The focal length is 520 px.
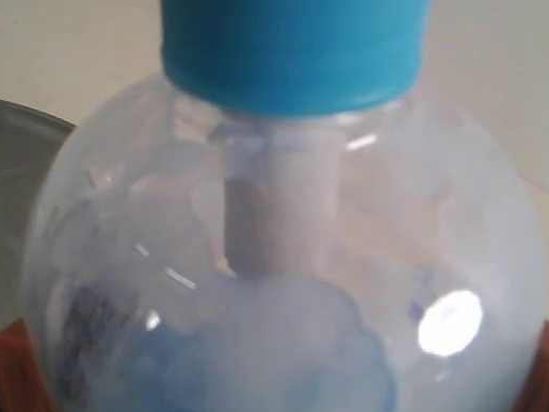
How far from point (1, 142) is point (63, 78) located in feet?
0.307

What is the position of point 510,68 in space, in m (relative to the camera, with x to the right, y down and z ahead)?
(0.211, -0.123, 0.472)

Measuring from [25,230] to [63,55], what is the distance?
0.180 m

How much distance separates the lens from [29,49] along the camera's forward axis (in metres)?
0.387

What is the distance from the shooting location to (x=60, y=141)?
0.320m

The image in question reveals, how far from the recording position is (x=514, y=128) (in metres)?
0.498

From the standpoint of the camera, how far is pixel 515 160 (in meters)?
0.513

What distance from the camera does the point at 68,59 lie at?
396mm

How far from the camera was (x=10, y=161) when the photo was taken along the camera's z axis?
298mm

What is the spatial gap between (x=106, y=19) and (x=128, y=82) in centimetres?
9.3

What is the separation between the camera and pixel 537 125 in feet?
1.598

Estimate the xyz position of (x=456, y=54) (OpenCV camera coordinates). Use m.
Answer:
(0.169, -0.141, 0.487)

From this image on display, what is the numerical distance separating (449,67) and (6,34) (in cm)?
38.0

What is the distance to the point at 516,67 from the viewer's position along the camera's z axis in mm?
469

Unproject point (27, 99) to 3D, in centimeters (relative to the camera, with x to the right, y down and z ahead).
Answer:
(-16.5, -7.1, 34.9)

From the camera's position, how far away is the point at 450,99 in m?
0.509
